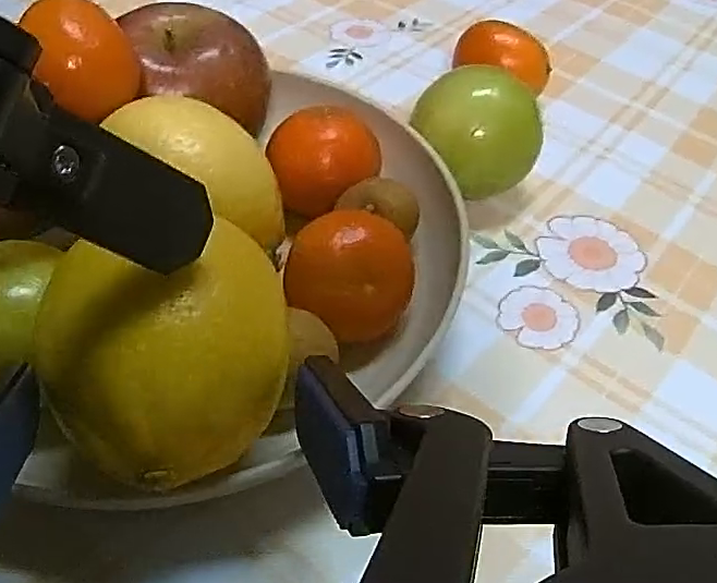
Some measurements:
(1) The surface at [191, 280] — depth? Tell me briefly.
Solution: Looks like 0.140 m.
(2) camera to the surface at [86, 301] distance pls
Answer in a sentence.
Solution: Its depth is about 0.138 m.
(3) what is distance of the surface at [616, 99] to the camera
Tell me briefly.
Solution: Roughly 0.345 m from the viewpoint.
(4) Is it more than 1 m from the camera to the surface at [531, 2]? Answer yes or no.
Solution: No
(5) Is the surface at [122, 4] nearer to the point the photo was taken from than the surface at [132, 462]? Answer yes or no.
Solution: No
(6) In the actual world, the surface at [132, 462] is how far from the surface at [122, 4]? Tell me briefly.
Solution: Roughly 0.329 m.
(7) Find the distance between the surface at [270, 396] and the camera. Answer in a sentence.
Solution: I'd say 0.153 m.
